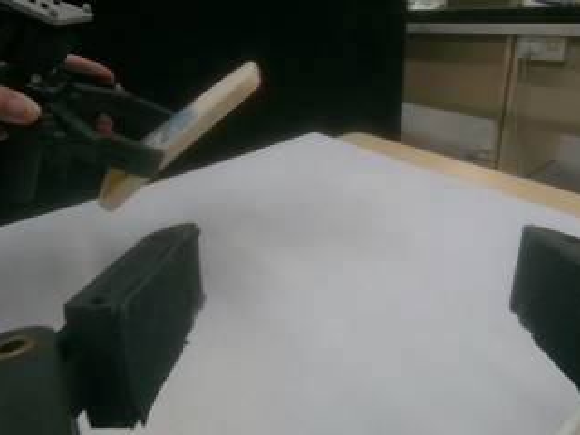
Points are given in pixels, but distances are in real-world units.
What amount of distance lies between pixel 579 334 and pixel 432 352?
8.07 inches

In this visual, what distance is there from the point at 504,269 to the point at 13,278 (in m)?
0.460

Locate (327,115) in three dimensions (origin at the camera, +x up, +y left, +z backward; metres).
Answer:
(0.415, -0.154, -1.590)

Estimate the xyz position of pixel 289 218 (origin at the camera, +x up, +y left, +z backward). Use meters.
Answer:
(-0.001, 0.000, -0.446)

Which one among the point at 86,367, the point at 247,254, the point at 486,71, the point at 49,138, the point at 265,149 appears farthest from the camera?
the point at 486,71

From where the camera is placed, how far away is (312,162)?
0.584 metres

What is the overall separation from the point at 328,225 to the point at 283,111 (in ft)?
3.518

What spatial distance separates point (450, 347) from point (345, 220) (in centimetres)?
19.5

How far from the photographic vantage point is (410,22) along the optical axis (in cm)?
130.0

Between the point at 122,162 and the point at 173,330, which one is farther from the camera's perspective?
the point at 122,162

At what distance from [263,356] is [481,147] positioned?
234.8 centimetres

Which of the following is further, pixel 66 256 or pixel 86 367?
pixel 66 256

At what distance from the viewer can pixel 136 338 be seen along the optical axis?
68mm

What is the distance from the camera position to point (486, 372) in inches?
9.50

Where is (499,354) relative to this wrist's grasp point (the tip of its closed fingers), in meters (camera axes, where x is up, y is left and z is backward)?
(-0.085, -0.122, -0.140)

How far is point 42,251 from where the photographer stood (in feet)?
1.456

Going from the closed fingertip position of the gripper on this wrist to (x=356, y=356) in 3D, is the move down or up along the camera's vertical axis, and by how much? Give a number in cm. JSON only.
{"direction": "down", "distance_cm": 8.9}

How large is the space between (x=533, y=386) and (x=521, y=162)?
6.132 feet

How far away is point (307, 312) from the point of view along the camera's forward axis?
0.312m

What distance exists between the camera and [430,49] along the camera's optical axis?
1.838 meters

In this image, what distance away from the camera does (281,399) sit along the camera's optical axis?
0.808 ft

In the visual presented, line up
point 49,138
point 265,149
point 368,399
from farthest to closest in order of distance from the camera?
point 265,149, point 49,138, point 368,399

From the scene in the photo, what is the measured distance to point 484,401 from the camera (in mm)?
224

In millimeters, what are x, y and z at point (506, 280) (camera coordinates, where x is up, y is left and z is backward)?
(-52, -180, -312)

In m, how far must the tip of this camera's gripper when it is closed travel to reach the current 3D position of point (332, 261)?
0.259

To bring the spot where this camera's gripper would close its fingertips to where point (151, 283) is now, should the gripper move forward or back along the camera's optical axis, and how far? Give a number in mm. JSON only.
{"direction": "back", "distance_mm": 39}
